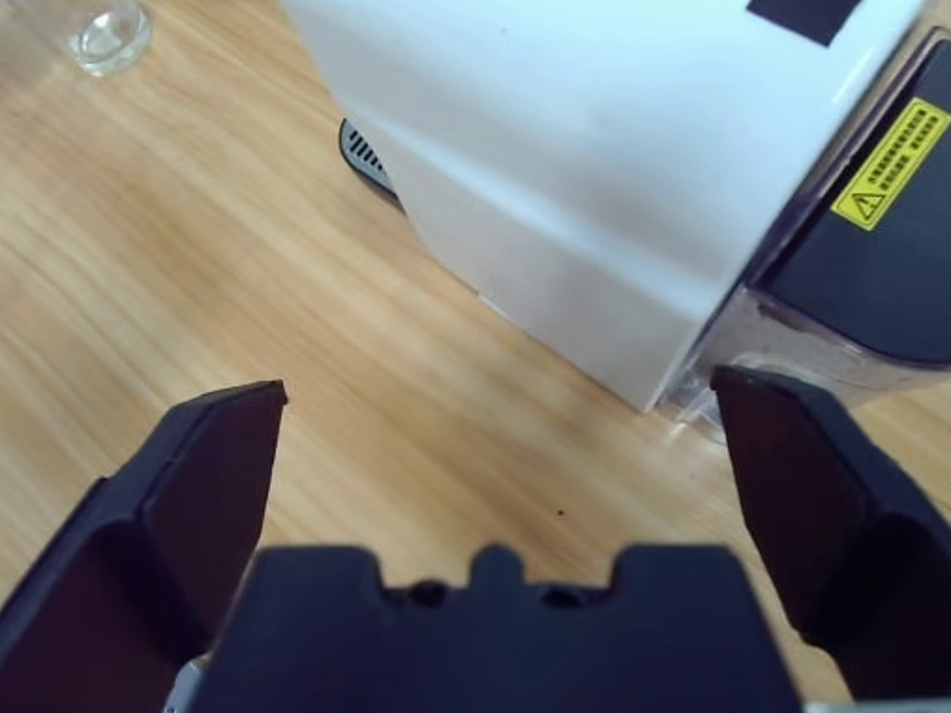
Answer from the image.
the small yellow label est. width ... 1.3cm.
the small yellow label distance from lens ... 15.7cm.
